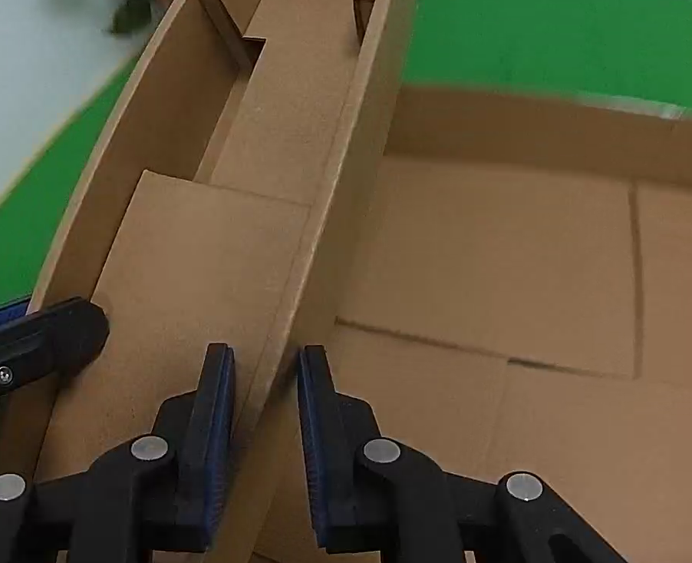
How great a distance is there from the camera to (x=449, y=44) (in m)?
0.564

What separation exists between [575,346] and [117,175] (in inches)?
12.11

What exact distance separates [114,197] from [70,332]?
0.053 meters

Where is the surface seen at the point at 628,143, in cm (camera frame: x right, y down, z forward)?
(24.0, -10.5, 33.4)

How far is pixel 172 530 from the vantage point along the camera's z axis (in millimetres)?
68

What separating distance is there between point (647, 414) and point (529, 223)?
7.08 inches

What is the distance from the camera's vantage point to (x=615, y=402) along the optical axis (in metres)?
0.287

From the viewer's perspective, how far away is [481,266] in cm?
36.2

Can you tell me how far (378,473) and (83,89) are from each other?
817mm

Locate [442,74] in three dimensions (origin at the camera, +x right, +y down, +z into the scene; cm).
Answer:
(12.4, -24.5, 53.1)

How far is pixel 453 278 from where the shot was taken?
362 mm

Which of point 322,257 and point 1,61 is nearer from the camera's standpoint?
point 322,257

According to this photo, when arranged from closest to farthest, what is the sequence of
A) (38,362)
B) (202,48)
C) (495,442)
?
(38,362) → (202,48) → (495,442)

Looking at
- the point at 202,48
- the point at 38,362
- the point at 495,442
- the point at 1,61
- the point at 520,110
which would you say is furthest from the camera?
the point at 1,61

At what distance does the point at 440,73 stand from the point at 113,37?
0.574m

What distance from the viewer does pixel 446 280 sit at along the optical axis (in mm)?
363

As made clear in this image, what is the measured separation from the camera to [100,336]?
0.492 ft

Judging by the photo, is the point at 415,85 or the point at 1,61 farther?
the point at 1,61

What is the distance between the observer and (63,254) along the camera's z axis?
14.3cm

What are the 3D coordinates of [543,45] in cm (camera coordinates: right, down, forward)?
(26.8, -29.0, 52.3)

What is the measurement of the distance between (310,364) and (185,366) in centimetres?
5.2

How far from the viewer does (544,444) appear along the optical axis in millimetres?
286

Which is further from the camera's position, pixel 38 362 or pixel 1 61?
pixel 1 61
